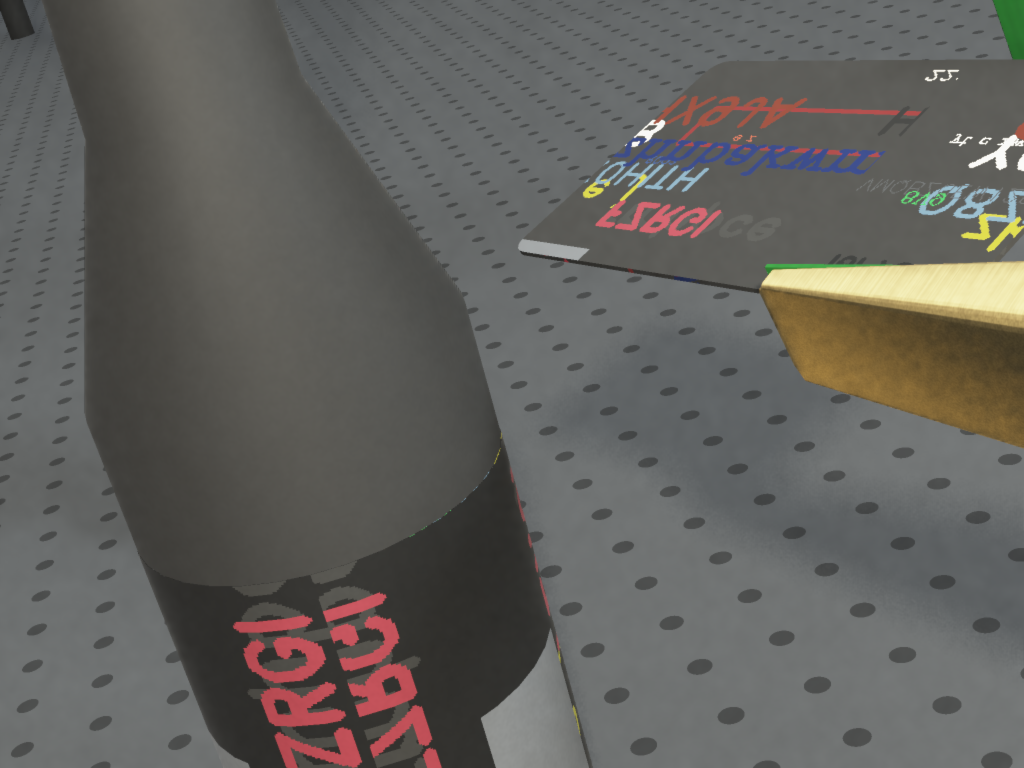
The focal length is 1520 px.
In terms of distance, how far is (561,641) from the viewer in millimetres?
391

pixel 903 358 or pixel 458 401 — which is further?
pixel 458 401

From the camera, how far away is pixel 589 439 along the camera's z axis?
0.491 metres

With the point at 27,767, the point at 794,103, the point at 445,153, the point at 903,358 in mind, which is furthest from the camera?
the point at 445,153

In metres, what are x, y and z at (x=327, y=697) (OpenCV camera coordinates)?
(-0.027, 0.046, 0.224)

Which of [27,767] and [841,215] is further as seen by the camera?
[27,767]

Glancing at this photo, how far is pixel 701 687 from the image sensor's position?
1.182ft

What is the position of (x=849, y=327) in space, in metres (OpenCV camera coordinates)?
(0.040, -0.007, 0.179)

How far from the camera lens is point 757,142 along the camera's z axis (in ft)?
0.774

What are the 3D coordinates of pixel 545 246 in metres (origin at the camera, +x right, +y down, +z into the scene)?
(0.005, -0.022, 0.242)

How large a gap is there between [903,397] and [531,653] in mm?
85

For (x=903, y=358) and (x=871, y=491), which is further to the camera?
(x=871, y=491)

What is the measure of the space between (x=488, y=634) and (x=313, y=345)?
0.055 m

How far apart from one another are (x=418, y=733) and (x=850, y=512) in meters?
0.214

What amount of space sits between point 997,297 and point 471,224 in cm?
57.0

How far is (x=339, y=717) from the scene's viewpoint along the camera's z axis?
0.740 ft

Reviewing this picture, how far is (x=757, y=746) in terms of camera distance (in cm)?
33.6

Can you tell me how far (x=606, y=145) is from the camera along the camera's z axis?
0.788m

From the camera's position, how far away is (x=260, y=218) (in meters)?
0.205

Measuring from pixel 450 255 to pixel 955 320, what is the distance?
534 millimetres

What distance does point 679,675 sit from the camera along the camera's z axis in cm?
36.6

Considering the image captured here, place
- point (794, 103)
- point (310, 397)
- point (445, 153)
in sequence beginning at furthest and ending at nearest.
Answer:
point (445, 153) → point (794, 103) → point (310, 397)

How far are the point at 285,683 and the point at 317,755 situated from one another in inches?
0.53
